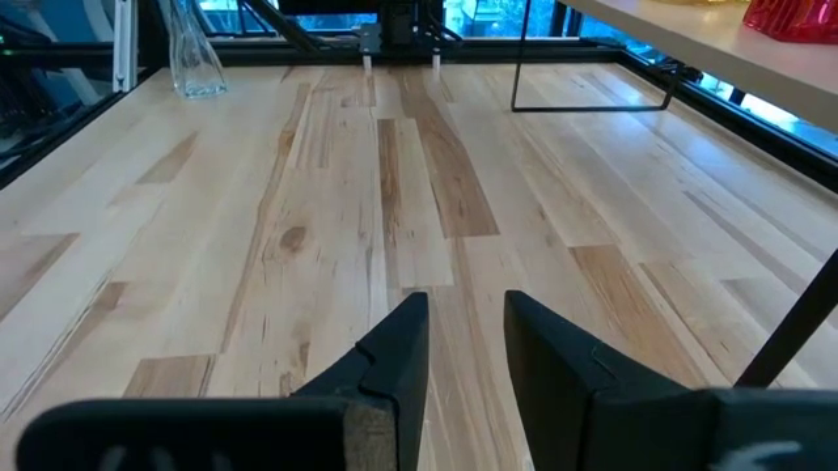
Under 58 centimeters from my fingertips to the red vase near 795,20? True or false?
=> True.
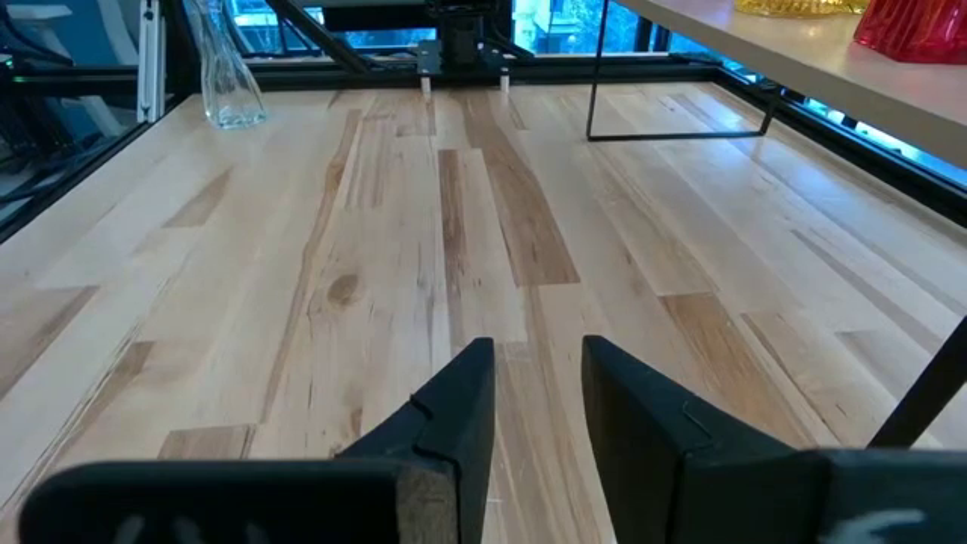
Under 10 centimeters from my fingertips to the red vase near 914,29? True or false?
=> False.
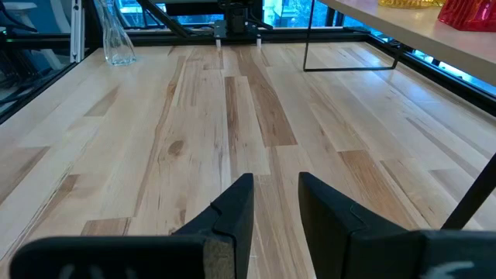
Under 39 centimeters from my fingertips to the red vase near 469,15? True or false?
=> True.
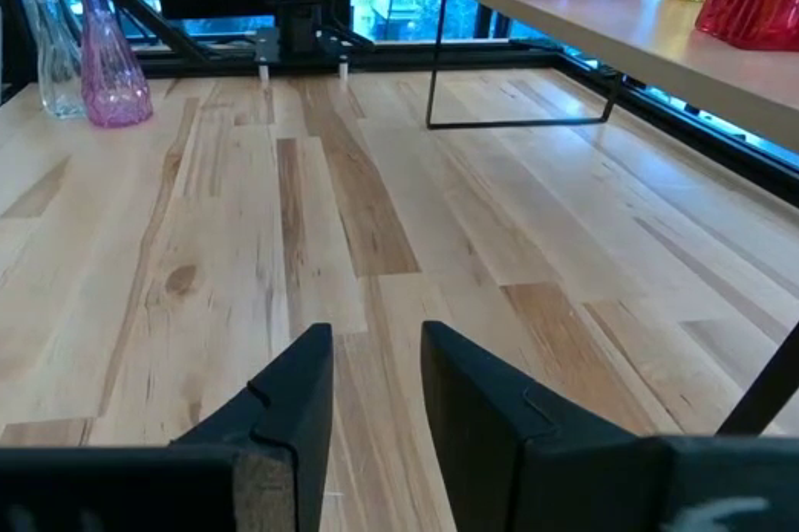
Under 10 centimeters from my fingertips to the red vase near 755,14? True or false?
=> False.
